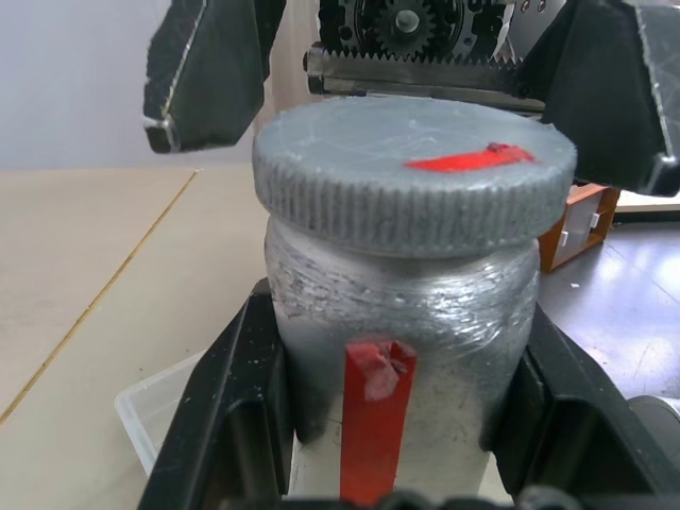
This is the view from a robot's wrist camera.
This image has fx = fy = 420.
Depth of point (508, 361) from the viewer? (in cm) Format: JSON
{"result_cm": 6.3}
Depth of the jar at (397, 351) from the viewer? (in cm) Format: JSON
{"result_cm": 5.7}
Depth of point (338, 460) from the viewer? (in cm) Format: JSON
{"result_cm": 7.1}
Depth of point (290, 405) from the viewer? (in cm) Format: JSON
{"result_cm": 7.2}
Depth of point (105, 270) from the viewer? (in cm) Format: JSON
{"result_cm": 41.0}
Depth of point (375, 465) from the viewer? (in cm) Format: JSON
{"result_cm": 6.8}
